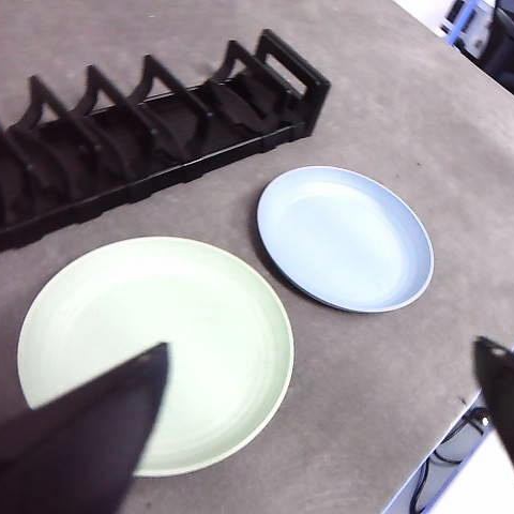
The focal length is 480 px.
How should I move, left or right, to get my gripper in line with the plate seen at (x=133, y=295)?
left
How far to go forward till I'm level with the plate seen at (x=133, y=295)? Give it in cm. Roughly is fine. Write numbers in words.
twenty-six centimetres
